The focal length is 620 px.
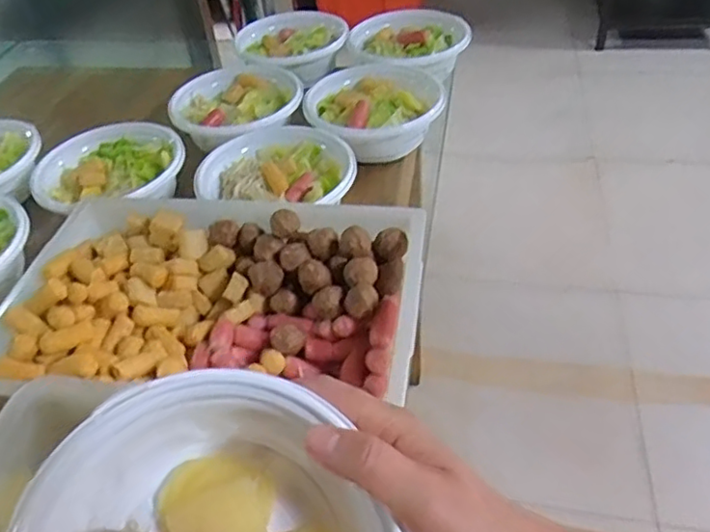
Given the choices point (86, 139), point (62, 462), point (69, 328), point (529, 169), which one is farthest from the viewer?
point (529, 169)

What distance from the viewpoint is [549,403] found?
1.287 m

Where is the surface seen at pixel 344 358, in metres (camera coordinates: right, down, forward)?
(-0.008, 0.074, 0.496)

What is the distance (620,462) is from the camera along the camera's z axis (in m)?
1.242

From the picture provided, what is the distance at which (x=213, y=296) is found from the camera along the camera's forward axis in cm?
54.7

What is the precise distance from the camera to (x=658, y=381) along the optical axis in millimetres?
1356

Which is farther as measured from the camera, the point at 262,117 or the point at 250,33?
the point at 250,33

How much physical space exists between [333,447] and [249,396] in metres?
0.049

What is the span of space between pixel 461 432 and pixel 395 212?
0.859 meters

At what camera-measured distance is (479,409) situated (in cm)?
129.6

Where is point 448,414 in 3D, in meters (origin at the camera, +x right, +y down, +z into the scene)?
(0.193, 0.310, 1.300)

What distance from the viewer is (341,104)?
29.25 inches

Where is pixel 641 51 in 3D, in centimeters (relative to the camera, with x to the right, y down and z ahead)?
(86.8, -65.1, 192.2)

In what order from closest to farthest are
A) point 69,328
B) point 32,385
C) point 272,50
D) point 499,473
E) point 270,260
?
point 32,385 < point 69,328 < point 270,260 < point 272,50 < point 499,473

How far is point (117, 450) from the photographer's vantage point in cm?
28.9

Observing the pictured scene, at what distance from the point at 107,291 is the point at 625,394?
1.188 metres

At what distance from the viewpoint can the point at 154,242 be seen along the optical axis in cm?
56.9

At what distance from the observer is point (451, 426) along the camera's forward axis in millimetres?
1296

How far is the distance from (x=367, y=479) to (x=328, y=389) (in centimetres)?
5.3

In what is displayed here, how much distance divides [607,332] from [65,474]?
4.685 feet

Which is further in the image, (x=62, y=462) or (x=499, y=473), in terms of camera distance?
(x=499, y=473)

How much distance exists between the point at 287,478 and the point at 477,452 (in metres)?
1.032
